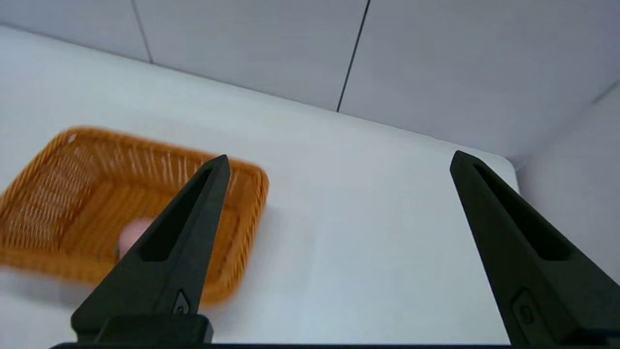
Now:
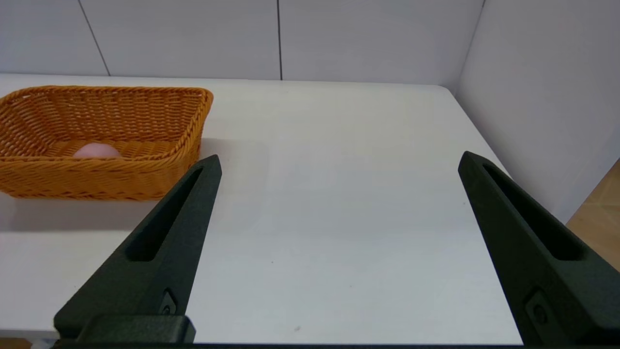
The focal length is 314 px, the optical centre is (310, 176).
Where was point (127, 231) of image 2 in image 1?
hidden
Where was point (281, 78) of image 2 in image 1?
[337, 109]
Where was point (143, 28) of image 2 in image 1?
[196, 28]
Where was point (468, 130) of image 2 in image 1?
hidden
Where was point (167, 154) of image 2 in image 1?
[222, 285]
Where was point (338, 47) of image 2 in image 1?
[409, 98]
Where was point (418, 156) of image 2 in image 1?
[461, 276]
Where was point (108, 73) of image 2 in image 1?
[150, 59]
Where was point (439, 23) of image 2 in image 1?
[532, 104]
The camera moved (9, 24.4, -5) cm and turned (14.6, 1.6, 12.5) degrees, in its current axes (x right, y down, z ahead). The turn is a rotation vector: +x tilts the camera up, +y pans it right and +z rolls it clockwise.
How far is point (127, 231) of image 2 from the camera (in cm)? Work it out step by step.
Same point in image 1: hidden, so can't triangulate
Estimated depth: about 36.2 cm
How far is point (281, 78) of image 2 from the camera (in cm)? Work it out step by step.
Same point in image 1: (337, 109)
Lens distortion: small
Corrected for the turn = (337, 109) rotated by (-14.6, -1.6, -12.5) degrees = (322, 186)
Parallax in y = 186 - 78 = 108 px
Pixels from centre = 186 - 176 = 10 px
Depth = (focal length * move down - pixels from centre * move ahead) / parallax = (314 * 24.4 - 10 * (-5)) / 108 = (7661.6 - (-50)) / 108 = 7711.6 / 108 = 71.4 cm
